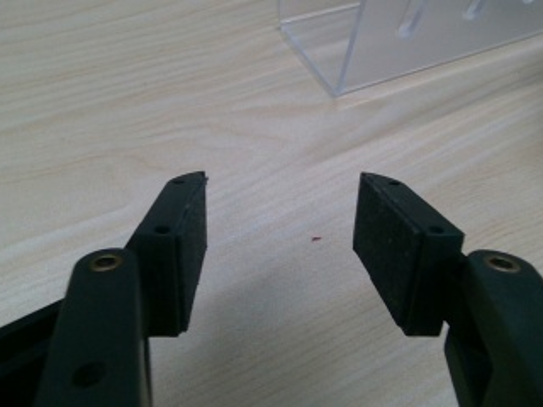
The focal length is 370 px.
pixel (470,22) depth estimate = 18.4 cm
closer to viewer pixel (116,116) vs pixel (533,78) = pixel (116,116)
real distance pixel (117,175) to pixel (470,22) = 18.2 cm
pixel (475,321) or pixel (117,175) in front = pixel (475,321)
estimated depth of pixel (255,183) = 15.4 cm
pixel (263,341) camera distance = 12.1 cm
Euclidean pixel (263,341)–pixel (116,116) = 12.1 cm
